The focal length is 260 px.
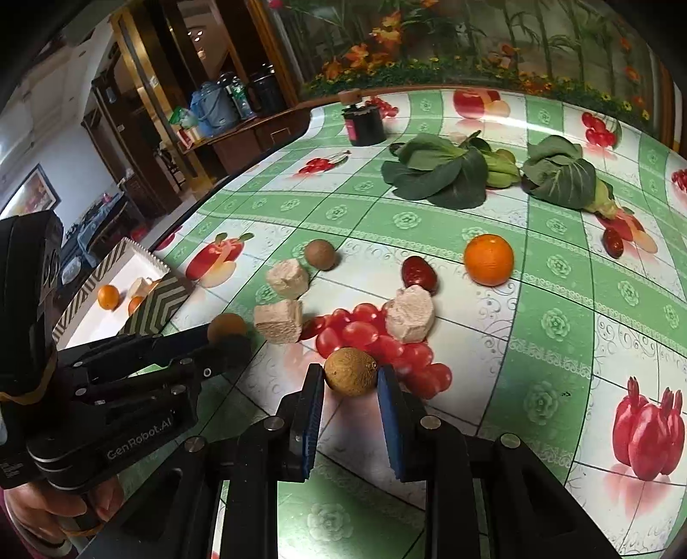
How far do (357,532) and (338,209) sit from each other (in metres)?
0.25

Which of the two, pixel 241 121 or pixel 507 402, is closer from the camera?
pixel 507 402

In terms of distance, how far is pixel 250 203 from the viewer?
31.6 centimetres

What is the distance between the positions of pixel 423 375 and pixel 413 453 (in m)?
0.07

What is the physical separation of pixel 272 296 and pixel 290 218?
0.342ft

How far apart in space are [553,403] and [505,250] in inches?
3.50

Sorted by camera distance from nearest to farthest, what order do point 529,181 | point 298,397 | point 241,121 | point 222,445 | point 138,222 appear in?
point 222,445 → point 298,397 → point 529,181 → point 241,121 → point 138,222

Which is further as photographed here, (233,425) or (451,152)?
(451,152)

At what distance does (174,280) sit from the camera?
0.21m

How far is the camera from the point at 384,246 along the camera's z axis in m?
0.20

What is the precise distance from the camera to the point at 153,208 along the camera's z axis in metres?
2.91

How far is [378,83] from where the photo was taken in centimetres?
84.9

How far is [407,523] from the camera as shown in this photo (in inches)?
3.42

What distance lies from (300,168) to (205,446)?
0.38 m

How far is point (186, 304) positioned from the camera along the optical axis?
0.22 m

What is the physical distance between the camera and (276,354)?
0.16 metres

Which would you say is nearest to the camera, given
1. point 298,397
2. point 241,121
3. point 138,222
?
point 298,397

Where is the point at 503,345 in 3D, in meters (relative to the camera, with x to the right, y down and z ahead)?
(0.086, 0.022, 0.125)

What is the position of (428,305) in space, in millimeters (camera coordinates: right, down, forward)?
(43, 0, 133)

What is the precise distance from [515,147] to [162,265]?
1.474ft

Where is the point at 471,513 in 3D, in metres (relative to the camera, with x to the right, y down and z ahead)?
(0.028, 0.046, 0.040)

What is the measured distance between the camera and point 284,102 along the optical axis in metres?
1.06

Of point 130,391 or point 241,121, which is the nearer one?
point 130,391
